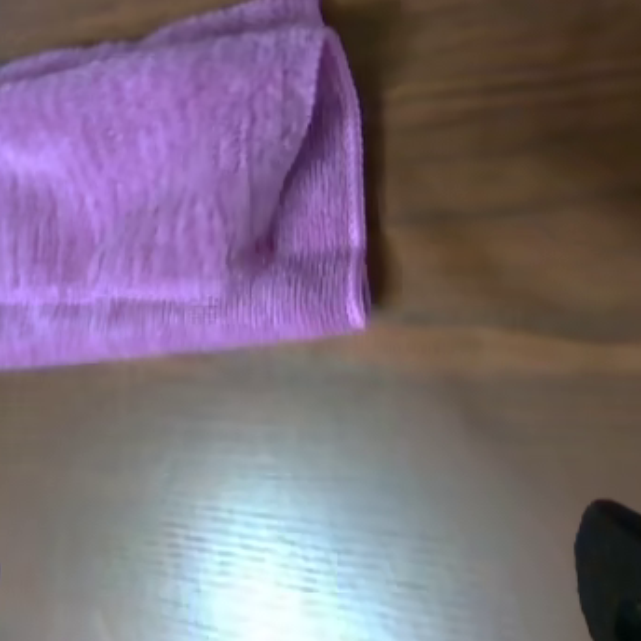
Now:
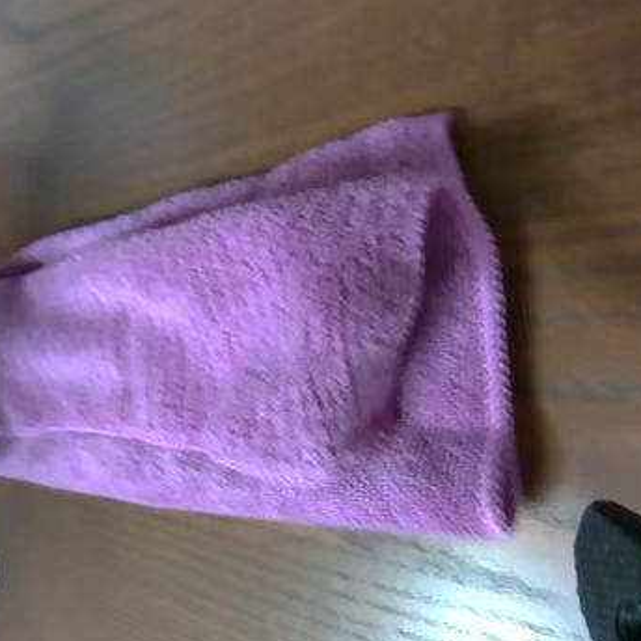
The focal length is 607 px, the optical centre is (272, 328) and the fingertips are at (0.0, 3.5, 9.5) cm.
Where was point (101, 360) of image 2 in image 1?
out of view
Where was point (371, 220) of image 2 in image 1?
[277, 57]
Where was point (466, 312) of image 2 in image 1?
[336, 154]
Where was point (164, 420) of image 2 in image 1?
[34, 275]
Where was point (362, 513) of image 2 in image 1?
[244, 328]
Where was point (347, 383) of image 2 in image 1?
[247, 200]
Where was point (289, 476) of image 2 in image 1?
[187, 293]
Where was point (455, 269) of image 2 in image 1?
[328, 117]
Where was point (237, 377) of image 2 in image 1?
[120, 223]
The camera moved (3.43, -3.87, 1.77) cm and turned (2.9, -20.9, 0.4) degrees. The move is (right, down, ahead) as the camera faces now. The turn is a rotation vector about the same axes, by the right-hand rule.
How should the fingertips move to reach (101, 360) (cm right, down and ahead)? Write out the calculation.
In image 1: out of view, so can't triangulate
Depth ~ 23.4 cm
Right of the camera = (x - centre x) * depth / focal length = (101 - 272) * 23.4 / 607 = -6.6 cm
Down from the camera = (y - centre y) * depth / focal length = (360 - 328) * 23.4 / 607 = 1.2 cm
From the fingertips = (right, down, depth) - fingertips = (-6.6, 1.2, 23.4) - (0.0, 3.5, 9.5) = (-6.6, -2.3, 13.9) cm
Between the fingers? no
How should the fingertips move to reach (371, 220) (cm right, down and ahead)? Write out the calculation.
In image 1: (277, 57)
Lens distortion: small
With the camera's turn undone = (277, 57) rotated by (-2.9, 20.9, -0.4) degrees = (505, 75)
Shift in y = 75 - 220 = -145 px
Pixels from centre = 75 - 328 = -253 px
Depth = (focal length * move down - pixels from centre * move ahead) / shift = (607 * (-3.87) - (-253) * 1.77) / (-145) = (-2349.09 - (-447.81)) / (-145) = -1901.28 / (-145) = 13.1 cm
Right of the camera = (x - centre x) * depth / focal length = (371 - 272) * 13.1 / 607 = 2.1 cm
Down from the camera = (y - centre y) * depth / focal length = (220 - 328) * 13.1 / 607 = -2.3 cm
From the fingertips = (right, down, depth) - fingertips = (2.1, -2.3, 13.1) - (0.0, 3.5, 9.5) = (2.1, -5.8, 3.6) cm
Between the fingers? no
